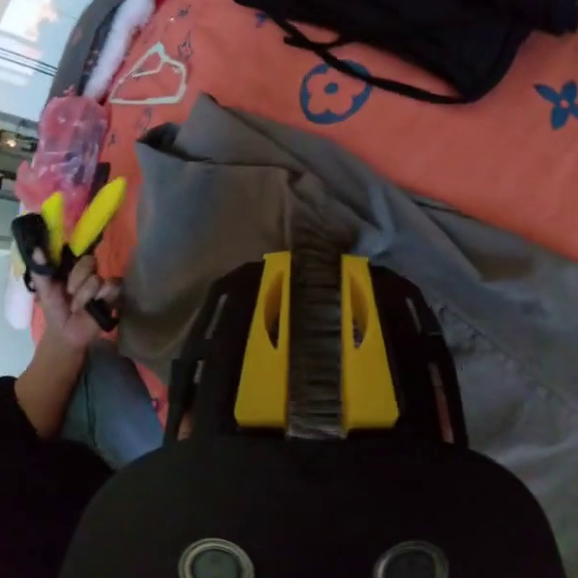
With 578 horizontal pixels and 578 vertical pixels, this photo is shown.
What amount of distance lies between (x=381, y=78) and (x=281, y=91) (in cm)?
11.8

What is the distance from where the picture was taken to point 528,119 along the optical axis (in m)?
0.13

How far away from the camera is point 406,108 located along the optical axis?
185 mm

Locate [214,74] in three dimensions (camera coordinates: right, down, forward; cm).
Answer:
(-11.8, -31.1, 31.4)

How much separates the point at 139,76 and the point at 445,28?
2.229ft

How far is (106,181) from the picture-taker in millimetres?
524

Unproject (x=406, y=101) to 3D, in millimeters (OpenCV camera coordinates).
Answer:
(101, -160, 184)

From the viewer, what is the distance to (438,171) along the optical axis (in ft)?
0.58

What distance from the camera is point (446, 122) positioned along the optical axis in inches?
6.64

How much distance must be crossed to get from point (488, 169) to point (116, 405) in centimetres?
58.8

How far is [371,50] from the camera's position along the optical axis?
7.53 inches

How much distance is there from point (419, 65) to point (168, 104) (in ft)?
1.34

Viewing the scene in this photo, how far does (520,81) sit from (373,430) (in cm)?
27.0

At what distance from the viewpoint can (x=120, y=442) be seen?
1.273 feet

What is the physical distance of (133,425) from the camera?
0.41 metres

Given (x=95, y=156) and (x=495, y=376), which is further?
(x=95, y=156)

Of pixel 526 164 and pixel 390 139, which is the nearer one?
pixel 526 164

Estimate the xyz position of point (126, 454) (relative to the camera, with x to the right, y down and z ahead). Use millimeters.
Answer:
(-284, 294, 387)

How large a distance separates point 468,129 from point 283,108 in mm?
191

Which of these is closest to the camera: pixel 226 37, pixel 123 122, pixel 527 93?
pixel 527 93

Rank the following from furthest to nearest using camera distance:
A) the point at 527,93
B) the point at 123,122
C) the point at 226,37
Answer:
1. the point at 123,122
2. the point at 226,37
3. the point at 527,93

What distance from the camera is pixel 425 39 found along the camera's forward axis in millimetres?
138
